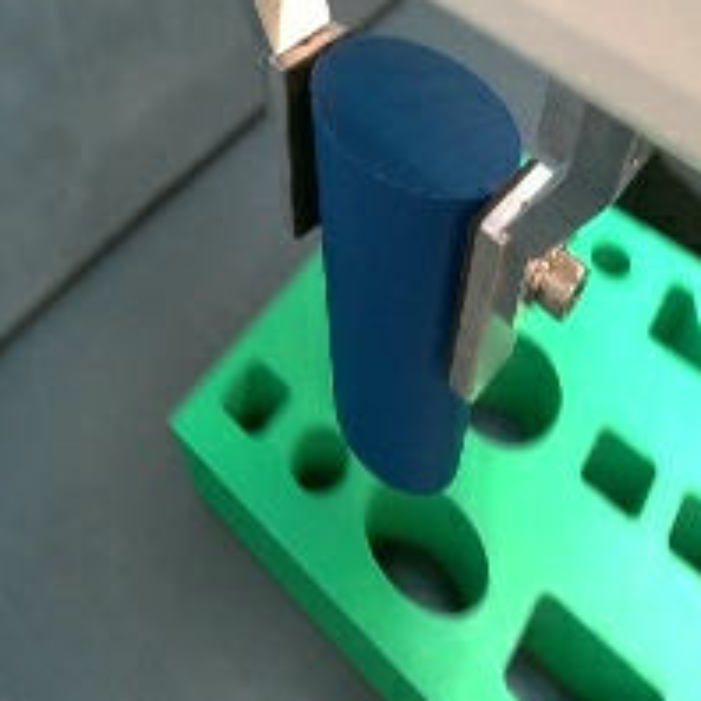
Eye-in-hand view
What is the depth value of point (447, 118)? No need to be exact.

Looks like 13 cm.

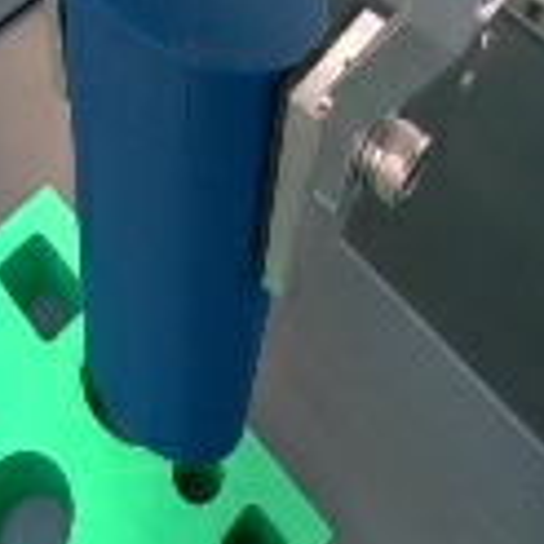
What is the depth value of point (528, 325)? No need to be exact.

Looks like 41 cm.

